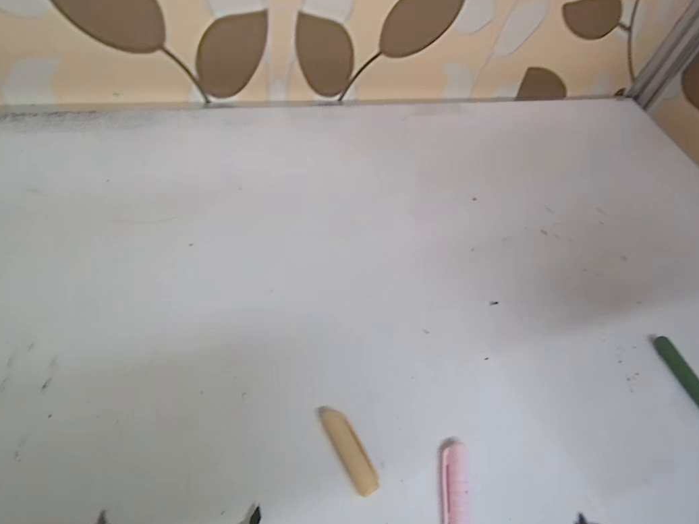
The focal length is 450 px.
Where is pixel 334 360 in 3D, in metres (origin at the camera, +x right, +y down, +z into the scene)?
(-0.012, 0.073, 0.346)

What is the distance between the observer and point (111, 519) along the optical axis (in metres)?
0.255

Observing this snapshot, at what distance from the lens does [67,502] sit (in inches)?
10.07

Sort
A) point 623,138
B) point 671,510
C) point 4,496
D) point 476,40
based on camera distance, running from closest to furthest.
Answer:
point 4,496
point 671,510
point 476,40
point 623,138

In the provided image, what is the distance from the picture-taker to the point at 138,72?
483 millimetres

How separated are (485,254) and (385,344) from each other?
0.501 ft

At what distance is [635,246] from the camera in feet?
1.657

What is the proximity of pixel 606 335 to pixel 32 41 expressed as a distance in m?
0.590

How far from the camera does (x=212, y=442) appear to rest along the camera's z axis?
292 mm

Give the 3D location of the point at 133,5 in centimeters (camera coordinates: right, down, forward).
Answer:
(-20.1, -22.2, 43.9)

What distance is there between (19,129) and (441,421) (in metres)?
0.446

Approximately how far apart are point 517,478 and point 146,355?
28.0 cm

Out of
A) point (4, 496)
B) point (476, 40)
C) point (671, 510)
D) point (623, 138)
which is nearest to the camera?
point (4, 496)

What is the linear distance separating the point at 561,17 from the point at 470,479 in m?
0.563

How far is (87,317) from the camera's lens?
327mm

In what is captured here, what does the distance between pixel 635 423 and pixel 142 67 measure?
1.836ft

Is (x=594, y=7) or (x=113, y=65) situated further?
(x=594, y=7)

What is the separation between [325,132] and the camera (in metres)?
0.515

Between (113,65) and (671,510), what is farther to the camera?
(113,65)

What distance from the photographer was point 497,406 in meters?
0.350

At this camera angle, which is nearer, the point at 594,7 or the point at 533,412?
the point at 533,412

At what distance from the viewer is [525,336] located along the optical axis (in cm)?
39.8

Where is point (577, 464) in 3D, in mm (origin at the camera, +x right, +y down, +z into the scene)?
(173, 145, 334)
